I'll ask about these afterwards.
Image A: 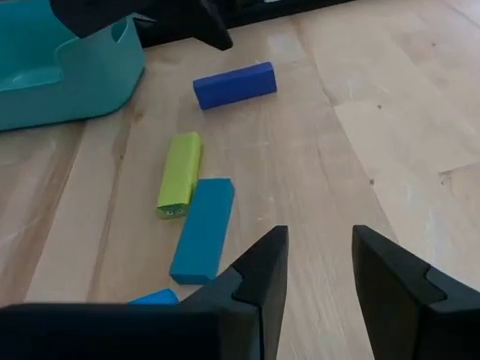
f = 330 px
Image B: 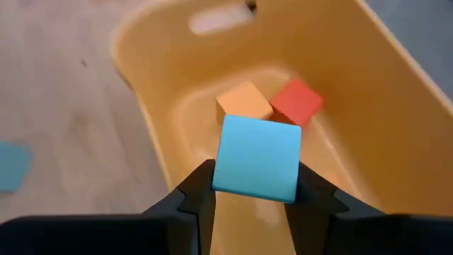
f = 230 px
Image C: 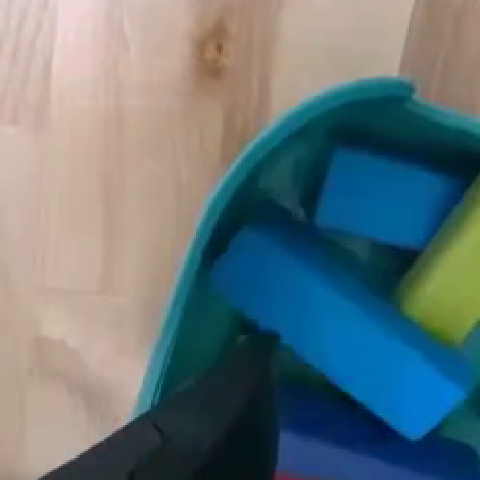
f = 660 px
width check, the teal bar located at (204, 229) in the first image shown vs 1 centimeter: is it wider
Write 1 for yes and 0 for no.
1

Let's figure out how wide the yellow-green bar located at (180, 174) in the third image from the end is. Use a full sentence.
Side to side, the width of the yellow-green bar located at (180, 174) in the third image from the end is about 2.6 centimeters.

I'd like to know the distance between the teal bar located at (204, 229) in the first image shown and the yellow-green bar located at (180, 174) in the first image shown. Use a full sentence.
The distance from the teal bar located at (204, 229) in the first image shown to the yellow-green bar located at (180, 174) in the first image shown is 5.7 centimeters.

